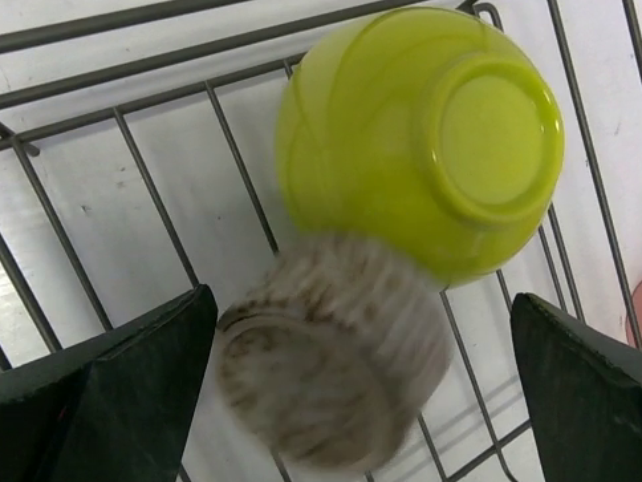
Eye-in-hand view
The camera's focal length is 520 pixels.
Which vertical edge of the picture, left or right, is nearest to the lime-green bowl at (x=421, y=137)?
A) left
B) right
B)
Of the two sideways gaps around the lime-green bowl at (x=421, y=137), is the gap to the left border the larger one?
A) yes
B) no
A)
